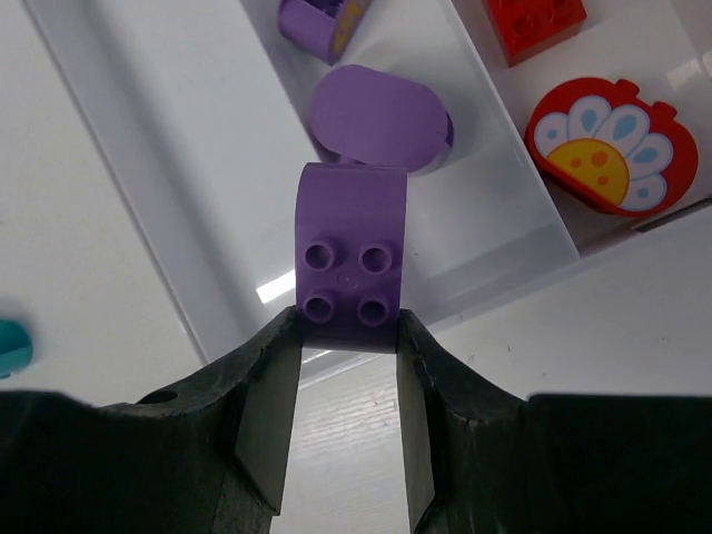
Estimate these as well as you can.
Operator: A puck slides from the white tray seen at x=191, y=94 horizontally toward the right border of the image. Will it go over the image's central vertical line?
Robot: yes
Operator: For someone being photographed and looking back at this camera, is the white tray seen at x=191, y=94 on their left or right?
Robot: right
